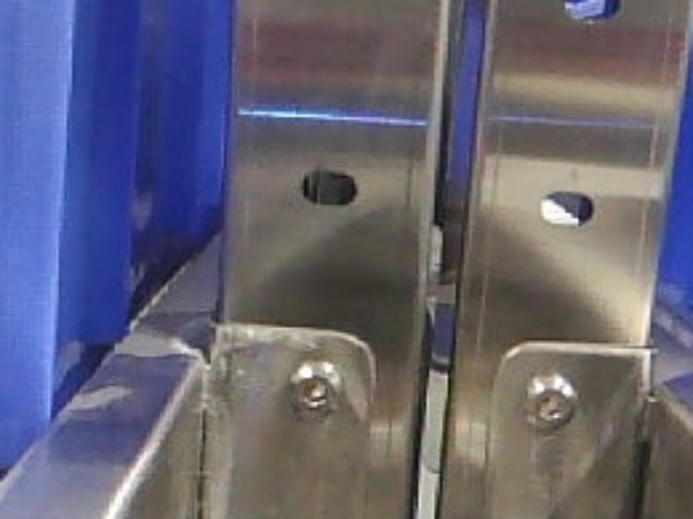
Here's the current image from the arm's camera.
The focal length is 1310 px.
Prompt: If I'm looking through this camera, how far away is pixel [6, 464]? A rough figure will do.
Response: About 256 mm.

Prompt: Which lies at the greater depth: pixel [67, 488] or pixel [534, 445]?
Response: Pixel [534, 445].

Prompt: Compute the depth of pixel [241, 94] in camera coordinates. A rough figure will do.
Response: About 311 mm.

Prompt: Say the depth of pixel [481, 347]. A rough figure will do.
Response: About 308 mm.

Prompt: Estimate depth: pixel [425, 251]. A rough figure will do.
Response: About 315 mm.

Prompt: What's the range from the camera to pixel [342, 198]? A rough figure will do.
Response: About 290 mm.

